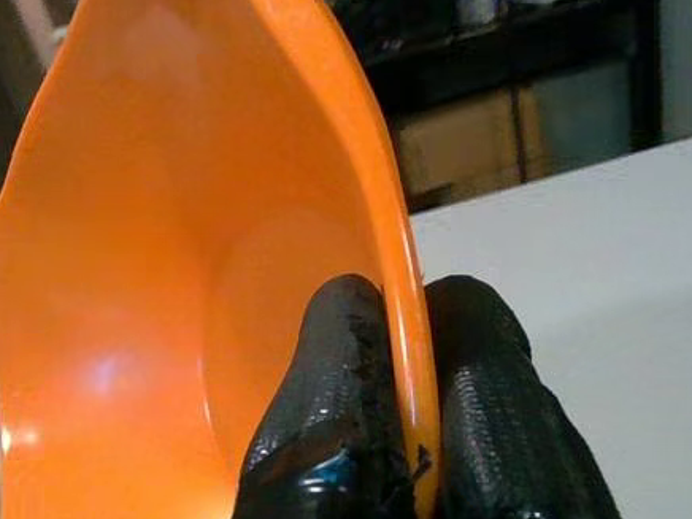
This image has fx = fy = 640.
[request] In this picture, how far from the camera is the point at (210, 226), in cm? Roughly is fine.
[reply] about 18 cm
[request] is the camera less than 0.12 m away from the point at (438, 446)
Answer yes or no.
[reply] yes
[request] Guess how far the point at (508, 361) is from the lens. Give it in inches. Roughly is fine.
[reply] about 3 in
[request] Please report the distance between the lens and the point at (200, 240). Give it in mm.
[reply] about 185 mm
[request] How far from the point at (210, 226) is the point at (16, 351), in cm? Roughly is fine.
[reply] about 8 cm
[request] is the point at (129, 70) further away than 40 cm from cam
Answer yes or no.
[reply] no
